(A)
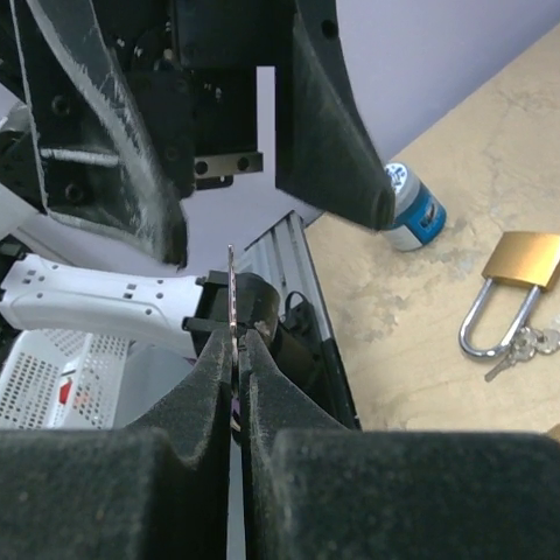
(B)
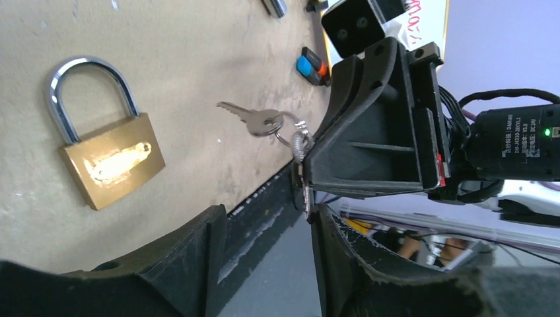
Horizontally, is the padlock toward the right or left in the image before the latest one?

Right

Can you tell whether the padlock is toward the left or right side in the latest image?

Left

